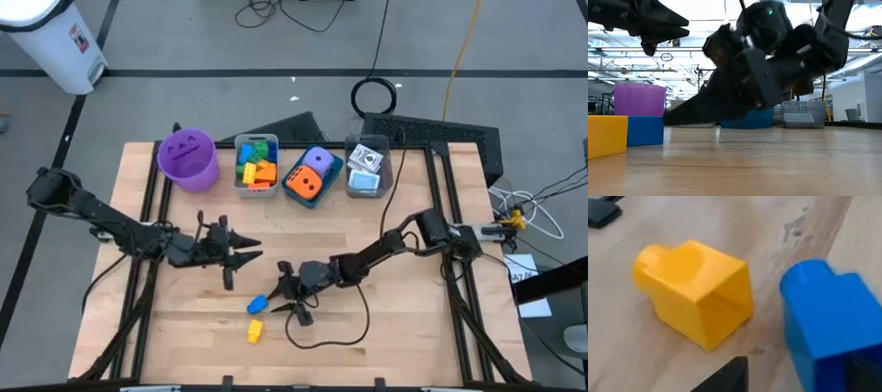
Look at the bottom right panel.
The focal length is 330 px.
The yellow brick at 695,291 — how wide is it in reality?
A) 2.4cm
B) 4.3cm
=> B
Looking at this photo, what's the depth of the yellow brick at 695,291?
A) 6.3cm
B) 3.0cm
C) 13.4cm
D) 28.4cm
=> C
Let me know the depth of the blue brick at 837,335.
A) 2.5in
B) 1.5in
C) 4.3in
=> C
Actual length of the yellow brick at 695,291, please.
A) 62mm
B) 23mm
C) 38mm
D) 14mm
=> A
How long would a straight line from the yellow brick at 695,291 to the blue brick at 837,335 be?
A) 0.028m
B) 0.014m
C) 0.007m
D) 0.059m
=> D
